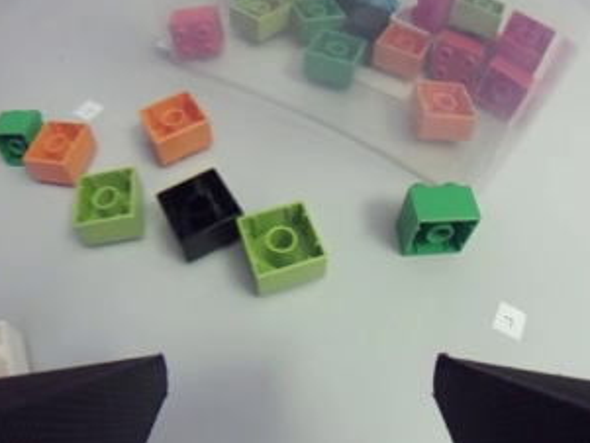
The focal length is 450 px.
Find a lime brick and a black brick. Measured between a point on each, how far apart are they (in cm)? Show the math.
Lime brick: pixel (281, 246), depth ≈ 20.2 cm
Black brick: pixel (200, 208), depth ≈ 20.6 cm
Gap across the image ≈ 4.2 cm
Depth gap = 20.6 − 20.2 = 0.4 cm
Total distance = √(gap across the image² + depth gap²) = √(4.2² + 0.4²) = 4.2 cm
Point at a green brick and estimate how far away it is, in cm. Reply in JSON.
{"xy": [440, 216], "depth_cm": 19.0}
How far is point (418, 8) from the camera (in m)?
0.15
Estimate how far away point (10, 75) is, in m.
0.29
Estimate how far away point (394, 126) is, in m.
0.22
